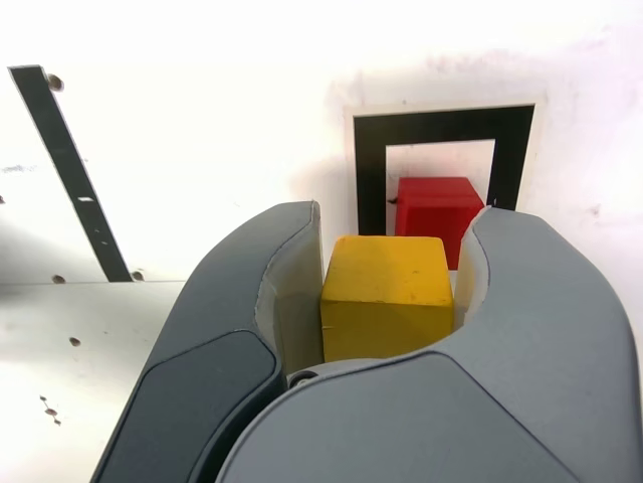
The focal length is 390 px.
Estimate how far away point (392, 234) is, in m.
0.257
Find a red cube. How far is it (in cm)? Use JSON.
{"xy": [436, 206], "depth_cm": 19.8}
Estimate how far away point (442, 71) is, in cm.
20.4
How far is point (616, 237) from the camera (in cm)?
24.7
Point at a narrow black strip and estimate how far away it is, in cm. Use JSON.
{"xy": [30, 79], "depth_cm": 22.0}
